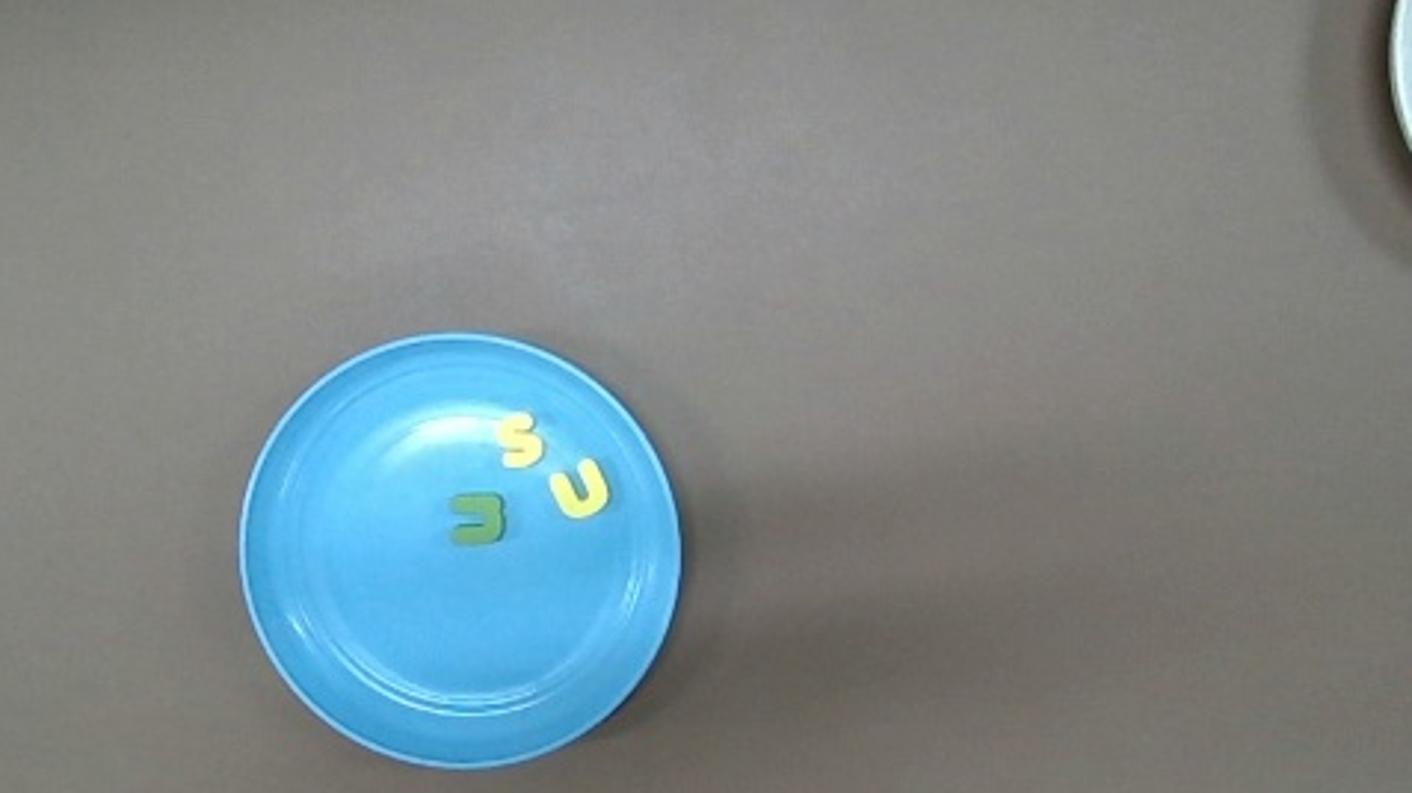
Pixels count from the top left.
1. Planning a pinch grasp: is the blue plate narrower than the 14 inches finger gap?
Yes
